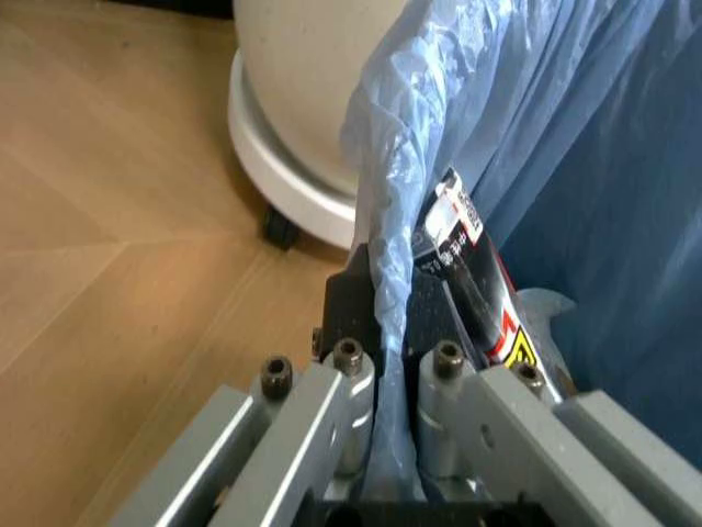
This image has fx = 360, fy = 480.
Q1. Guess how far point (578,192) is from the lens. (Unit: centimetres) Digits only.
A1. 18.9

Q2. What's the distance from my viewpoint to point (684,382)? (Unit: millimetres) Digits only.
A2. 169

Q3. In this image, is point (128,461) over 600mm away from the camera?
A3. no

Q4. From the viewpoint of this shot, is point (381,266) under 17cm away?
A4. yes

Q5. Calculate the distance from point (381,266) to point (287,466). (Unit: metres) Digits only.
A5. 0.052

